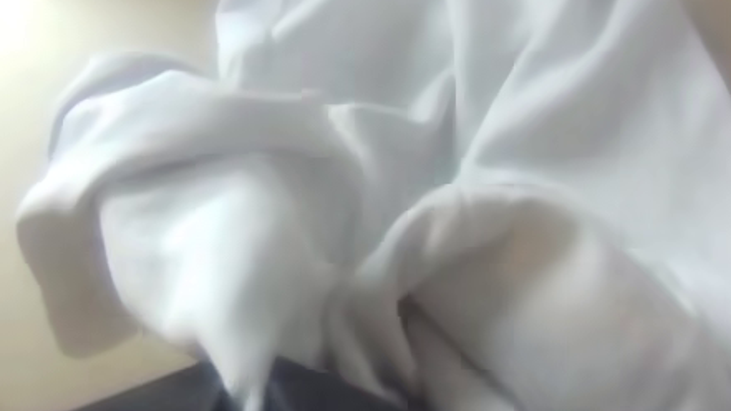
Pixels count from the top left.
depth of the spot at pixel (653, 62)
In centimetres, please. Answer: 27.1 cm.
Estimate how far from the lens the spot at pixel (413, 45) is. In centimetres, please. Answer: 28.8 cm.
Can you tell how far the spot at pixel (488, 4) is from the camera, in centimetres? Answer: 29.7 cm.
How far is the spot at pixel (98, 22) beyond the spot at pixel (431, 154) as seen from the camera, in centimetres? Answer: 8.4 cm.
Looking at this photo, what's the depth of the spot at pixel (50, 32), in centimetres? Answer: 32.1 cm.
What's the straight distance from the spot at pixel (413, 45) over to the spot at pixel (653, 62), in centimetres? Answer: 13.2 cm.
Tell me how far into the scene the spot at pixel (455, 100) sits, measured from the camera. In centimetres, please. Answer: 26.3 cm.
